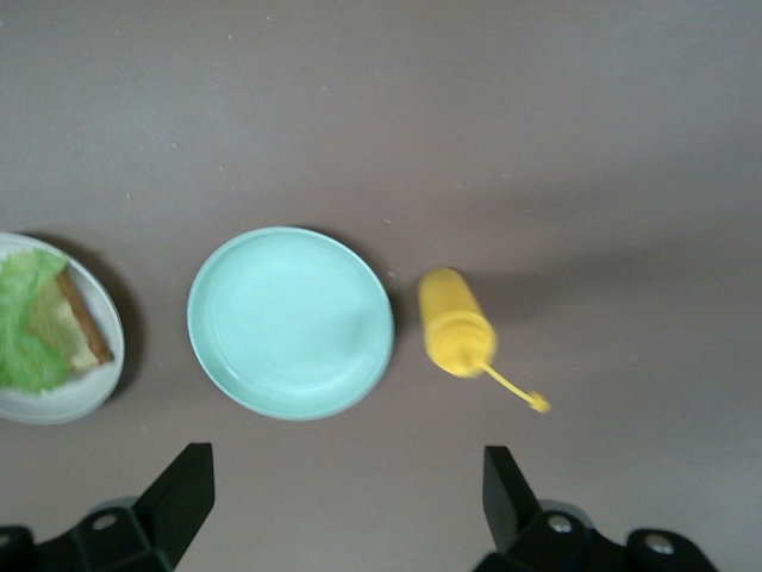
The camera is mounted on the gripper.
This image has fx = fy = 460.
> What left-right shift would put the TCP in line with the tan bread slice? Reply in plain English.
The TCP must translate sideways to align with the tan bread slice, by 30.6 centimeters to the left.
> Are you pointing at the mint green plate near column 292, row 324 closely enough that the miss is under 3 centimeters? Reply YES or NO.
NO.
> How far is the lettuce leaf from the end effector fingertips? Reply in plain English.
Right now, the lettuce leaf is 44.8 centimeters from the gripper tips.
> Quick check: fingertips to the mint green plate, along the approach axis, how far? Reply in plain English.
Along where the gripper points, the separation between its tips and the mint green plate is 30.5 centimeters.
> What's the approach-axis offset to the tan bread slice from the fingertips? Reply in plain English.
The axial distance from the jaws to the tan bread slice is 29.4 centimeters.
